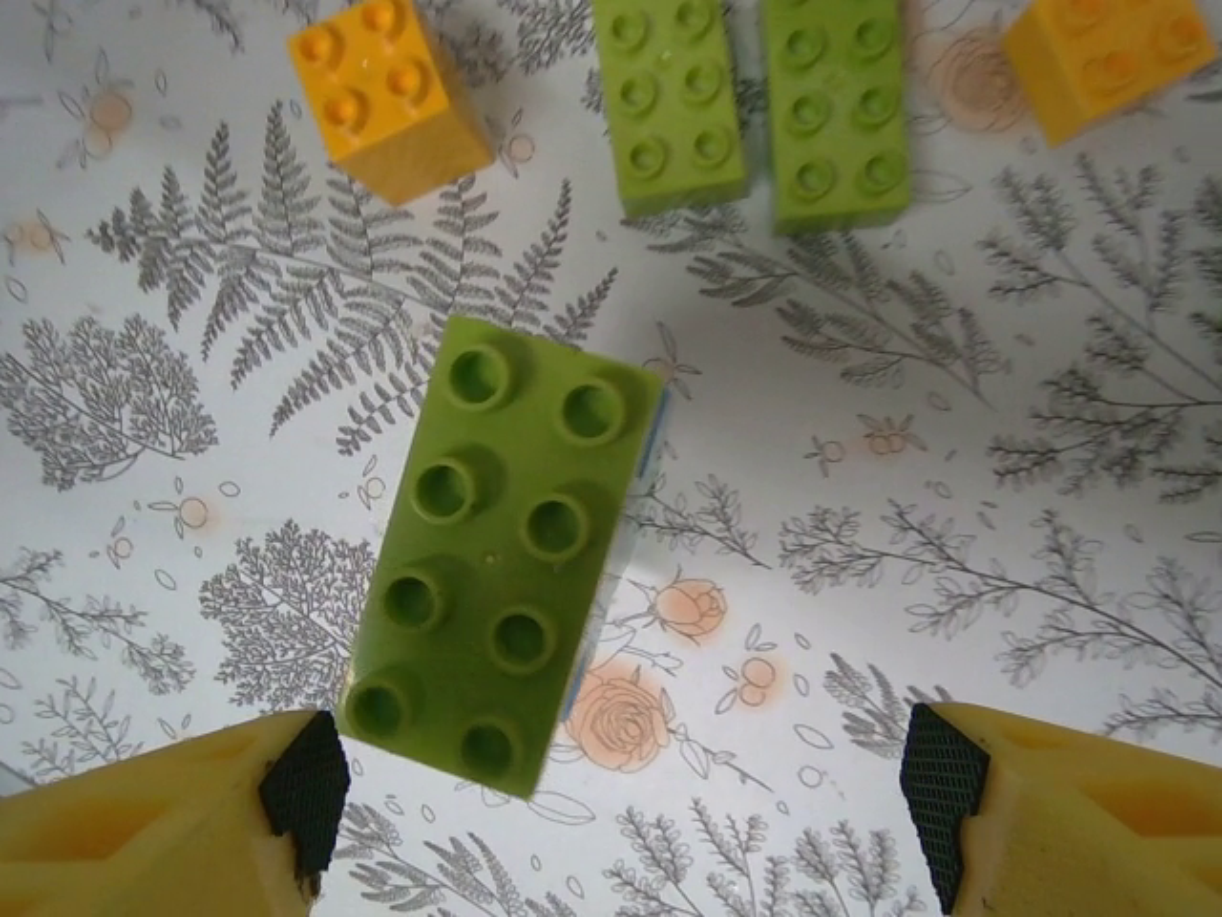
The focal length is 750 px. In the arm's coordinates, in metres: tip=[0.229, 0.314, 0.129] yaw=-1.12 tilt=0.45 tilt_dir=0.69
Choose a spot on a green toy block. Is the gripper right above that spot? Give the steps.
Green toy block: at (503, 553)
Where the gripper would land: (667, 586)
Error right in the picture ≈ -0.018 m
Error up in the picture ≈ 0.023 m
Picture right, in the arm's axes = (cos(yaw), sin(yaw)) = (cos(-1.12), sin(-1.12)) = (0.436, -0.900)
Picture up, in the arm's axes = (-sin(yaw), cos(yaw)) = (0.900, 0.436)
Move = error right × picture right + error up × picture up = -0.018 × (0.436, -0.900) + 0.023 × (0.900, 0.436) = (0.013, 0.026) m
Target = tip + move = (0.229, 0.314) + (0.013, 0.026) = (0.242, 0.340) m
Distance to move = √(0.013² + 0.026²) = 0.029 m
Lined up (within 0.02 m)? 0.029 ≥ 0.02, so no
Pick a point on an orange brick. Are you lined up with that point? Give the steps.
Orange brick: at (388, 96)
Where the gripper would land: (667, 586)
Error right in the picture ≈ -0.060 m
Error up in the picture ≈ 0.119 m
Picture right, in the arm's axes = (cos(yaw), sin(yaw)) = (cos(-1.12), sin(-1.12)) = (0.436, -0.900)
Picture up, in the arm's axes = (-sin(yaw), cos(yaw)) = (0.900, 0.436)
Move = error right × picture right + error up × picture up = -0.060 × (0.436, -0.900) + 0.119 × (0.900, 0.436) = (0.081, 0.106) m
Target = tip + move = (0.229, 0.314) + (0.081, 0.106) = (0.310, 0.420) m
Distance to move = √(0.081² + 0.106²) = 0.133 m
Lined up (within 0.02 m)? 0.133 ≥ 0.02, so no
